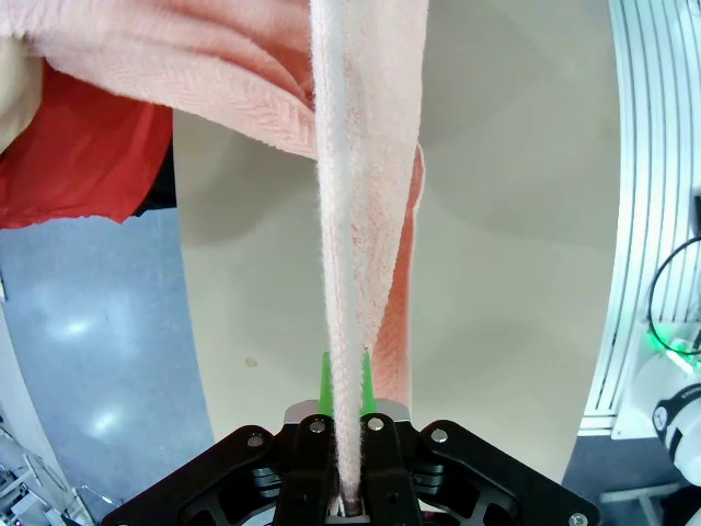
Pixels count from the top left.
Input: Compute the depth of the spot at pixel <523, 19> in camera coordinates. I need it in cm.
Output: 37.2 cm
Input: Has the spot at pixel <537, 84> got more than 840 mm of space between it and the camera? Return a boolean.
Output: False
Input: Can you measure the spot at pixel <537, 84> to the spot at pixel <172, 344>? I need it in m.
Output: 1.841 m
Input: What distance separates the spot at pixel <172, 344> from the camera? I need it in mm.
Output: 1770 mm
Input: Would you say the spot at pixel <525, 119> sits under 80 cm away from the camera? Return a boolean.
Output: True
